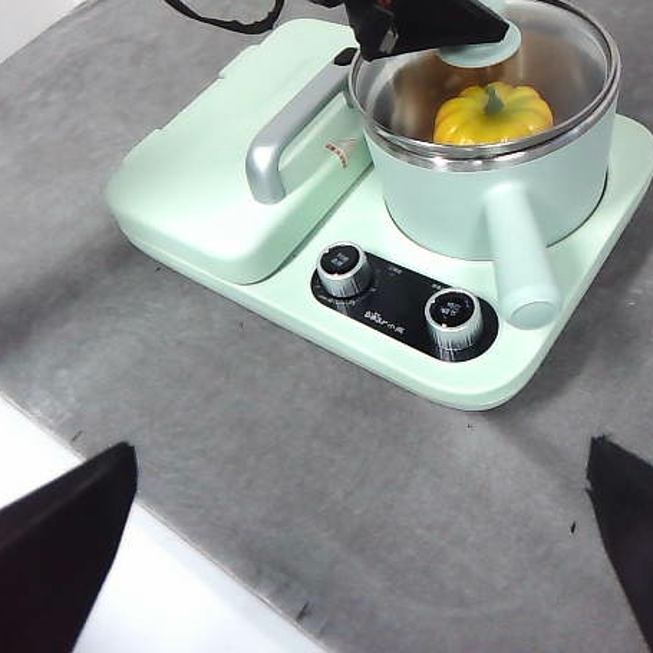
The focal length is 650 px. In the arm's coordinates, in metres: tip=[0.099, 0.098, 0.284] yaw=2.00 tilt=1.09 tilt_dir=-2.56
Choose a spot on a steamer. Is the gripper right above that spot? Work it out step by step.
Steamer: pixel (494, 201)
Spot straight below the gripper: below the picture
Error right in the picture ≈ 0.037 m
Error up in the picture ≈ 0.226 m
Picture right, in the arm's axes = (cos(yaw), sin(yaw)) = (cos(2.00), sin(2.00)) = (-0.416, 0.909)
Picture up, in the arm's axes = (-sin(yaw), cos(yaw)) = (-0.909, -0.416)
Move = error right × picture right + error up × picture up = 0.037 × (-0.416, 0.909) + 0.226 × (-0.909, -0.416) = (-0.221, -0.060) m
Goal = tip + move = (0.099, 0.098) + (-0.221, -0.060) = (-0.122, 0.038) m
Length of the move = √((-0.221)² + (-0.060)²) = 0.229 m
Lined up (within 0.02 m)? 0.229 ≥ 0.02, so no
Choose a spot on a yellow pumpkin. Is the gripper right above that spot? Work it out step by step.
Yellow pumpkin: pixel (491, 114)
Spot straight below the gripper: below the picture
Error right in the picture ≈ 0.045 m
Error up in the picture ≈ 0.315 m
Picture right, in the arm's axes = (cos(yaw), sin(yaw)) = (cos(2.00), sin(2.00)) = (-0.416, 0.909)
Picture up, in the arm's axes = (-sin(yaw), cos(yaw)) = (-0.909, -0.416)
Move = error right × picture right + error up × picture up = 0.045 × (-0.416, 0.909) + 0.315 × (-0.909, -0.416) = (-0.305, -0.090) m
Goal = tip + move = (0.099, 0.098) + (-0.305, -0.090) = (-0.206, 0.008) m
Length of the move = √((-0.305)² + (-0.090)²) = 0.318 m
Lined up (within 0.02 m)? 0.318 ≥ 0.02, so no
